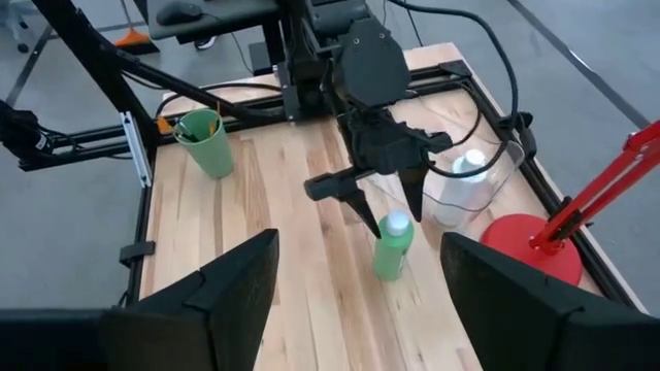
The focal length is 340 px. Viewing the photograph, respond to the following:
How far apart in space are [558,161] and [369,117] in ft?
5.77

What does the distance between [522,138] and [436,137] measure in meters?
0.33

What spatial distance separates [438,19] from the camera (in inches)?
99.90

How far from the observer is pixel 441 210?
0.57 meters

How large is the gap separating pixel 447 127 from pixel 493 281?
700 millimetres

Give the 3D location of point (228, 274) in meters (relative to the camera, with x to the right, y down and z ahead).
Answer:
(-0.022, 0.019, 0.073)

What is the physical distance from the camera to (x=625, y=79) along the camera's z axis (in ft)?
6.65

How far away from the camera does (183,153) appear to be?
0.73m

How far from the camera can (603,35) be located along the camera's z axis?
2.29 meters

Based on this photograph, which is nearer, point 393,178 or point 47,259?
point 393,178

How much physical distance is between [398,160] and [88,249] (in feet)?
5.61

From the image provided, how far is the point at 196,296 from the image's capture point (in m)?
0.06

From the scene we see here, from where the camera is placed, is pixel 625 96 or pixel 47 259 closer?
pixel 47 259

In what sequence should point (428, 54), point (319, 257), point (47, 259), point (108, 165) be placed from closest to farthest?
point (319, 257) → point (428, 54) → point (47, 259) → point (108, 165)

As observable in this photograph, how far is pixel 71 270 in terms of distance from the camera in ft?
4.86

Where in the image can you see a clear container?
[466, 186]

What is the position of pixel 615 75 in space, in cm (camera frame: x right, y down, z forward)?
(176.1, -69.1, 205.0)

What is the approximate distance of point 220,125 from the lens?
59.7cm
